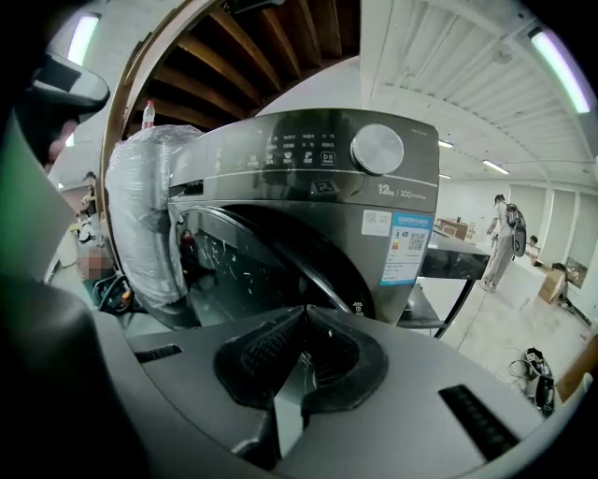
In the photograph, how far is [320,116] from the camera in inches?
6.05

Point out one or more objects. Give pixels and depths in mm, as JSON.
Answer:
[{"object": "dark grey washing machine", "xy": [309, 187], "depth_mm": 180}]

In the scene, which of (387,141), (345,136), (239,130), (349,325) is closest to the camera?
(349,325)

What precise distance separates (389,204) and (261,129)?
0.686ft

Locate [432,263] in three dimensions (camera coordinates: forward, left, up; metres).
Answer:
(0.507, -0.576, -0.112)

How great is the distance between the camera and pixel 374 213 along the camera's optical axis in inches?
6.75

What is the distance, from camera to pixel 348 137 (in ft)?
0.51

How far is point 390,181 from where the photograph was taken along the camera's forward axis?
0.16 metres

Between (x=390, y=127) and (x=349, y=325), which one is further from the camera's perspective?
(x=390, y=127)

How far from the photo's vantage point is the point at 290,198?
0.19 metres

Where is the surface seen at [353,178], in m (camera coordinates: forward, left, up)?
(0.166, -0.062, 0.077)

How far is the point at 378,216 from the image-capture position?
171 millimetres

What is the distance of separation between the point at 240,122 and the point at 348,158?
181mm

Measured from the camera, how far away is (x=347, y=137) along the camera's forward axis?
0.15 metres

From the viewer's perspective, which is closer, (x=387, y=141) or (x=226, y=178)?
(x=387, y=141)

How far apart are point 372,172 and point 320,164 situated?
0.07 meters

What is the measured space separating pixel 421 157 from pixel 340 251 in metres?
0.17

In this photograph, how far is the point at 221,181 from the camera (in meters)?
0.21
